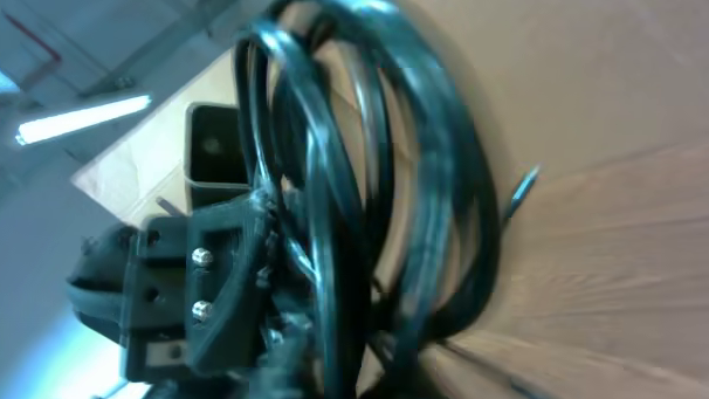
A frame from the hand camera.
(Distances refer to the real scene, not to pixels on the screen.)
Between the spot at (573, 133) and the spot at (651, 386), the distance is 0.451 meters.
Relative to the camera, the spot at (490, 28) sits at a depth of 0.639 meters.
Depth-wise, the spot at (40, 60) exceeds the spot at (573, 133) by 2.548 meters.
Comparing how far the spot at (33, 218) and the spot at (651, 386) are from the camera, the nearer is the spot at (651, 386).
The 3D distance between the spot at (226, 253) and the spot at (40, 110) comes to 4.210 meters.
